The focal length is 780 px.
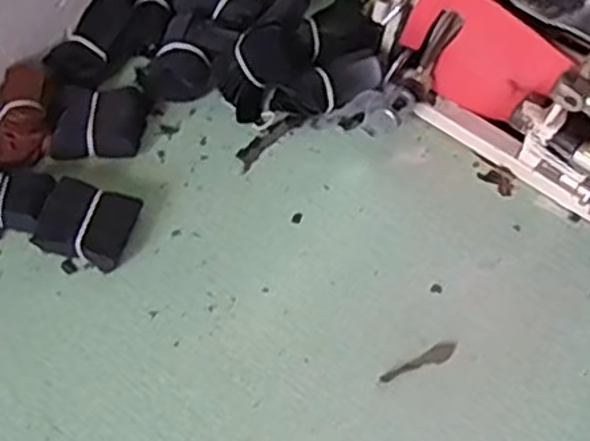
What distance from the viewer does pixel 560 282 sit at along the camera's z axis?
2.087ft

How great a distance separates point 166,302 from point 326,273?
129 millimetres

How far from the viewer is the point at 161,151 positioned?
66.3 cm

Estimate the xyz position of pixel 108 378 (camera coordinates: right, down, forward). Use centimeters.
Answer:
(-13.7, 11.5, 55.6)

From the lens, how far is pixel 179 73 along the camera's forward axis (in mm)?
663

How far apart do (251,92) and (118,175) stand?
0.447ft

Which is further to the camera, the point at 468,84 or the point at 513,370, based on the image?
the point at 468,84

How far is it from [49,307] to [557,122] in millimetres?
409

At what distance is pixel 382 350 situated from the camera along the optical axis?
0.590m

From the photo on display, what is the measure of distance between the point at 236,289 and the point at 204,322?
0.038 metres

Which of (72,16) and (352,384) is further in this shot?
(72,16)

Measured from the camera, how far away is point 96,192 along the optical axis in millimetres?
599

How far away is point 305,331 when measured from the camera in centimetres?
59.3

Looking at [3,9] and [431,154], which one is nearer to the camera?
[3,9]

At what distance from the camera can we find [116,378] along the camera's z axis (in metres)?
0.556

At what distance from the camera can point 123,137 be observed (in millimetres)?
637

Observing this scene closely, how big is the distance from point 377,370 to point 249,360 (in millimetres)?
96

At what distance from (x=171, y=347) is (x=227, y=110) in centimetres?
22.3

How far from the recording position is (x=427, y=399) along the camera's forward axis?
22.64 inches

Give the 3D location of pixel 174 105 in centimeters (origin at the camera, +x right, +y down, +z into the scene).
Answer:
(-10.6, -10.0, 68.6)

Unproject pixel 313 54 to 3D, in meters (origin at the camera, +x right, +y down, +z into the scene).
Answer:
(0.015, -0.143, 0.692)
